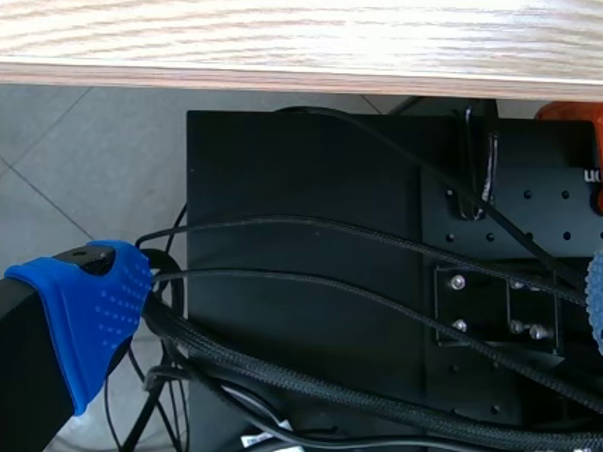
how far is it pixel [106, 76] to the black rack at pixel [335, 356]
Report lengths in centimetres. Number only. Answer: 27.4
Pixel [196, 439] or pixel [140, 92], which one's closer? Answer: pixel [196, 439]
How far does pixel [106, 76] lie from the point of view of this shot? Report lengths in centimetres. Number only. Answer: 14.4
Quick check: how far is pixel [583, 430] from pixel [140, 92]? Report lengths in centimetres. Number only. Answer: 80.5
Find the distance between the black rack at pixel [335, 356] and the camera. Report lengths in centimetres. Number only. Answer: 37.6
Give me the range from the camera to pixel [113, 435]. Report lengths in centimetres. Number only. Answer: 86.8
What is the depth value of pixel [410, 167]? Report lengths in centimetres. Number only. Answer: 39.1
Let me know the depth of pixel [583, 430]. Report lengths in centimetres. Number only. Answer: 32.5
